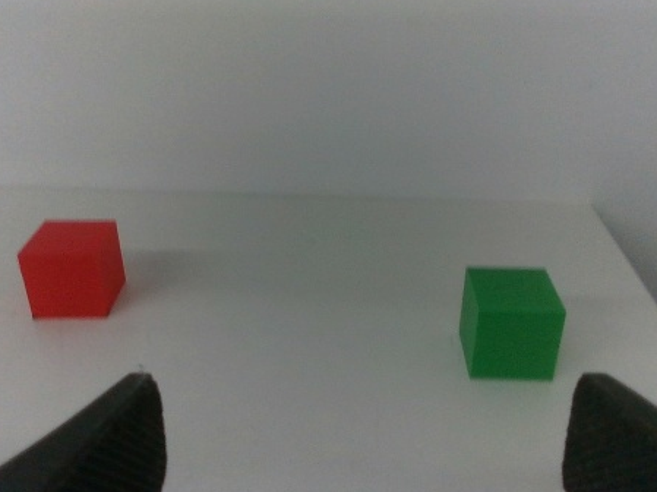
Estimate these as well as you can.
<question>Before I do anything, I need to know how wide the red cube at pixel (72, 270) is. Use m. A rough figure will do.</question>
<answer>0.07</answer>
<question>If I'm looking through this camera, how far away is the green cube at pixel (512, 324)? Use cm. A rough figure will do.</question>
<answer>38</answer>
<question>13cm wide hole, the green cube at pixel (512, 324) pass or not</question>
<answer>yep</answer>
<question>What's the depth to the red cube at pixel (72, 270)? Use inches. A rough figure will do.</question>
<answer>17</answer>
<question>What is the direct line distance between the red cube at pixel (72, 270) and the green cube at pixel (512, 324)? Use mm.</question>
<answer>279</answer>
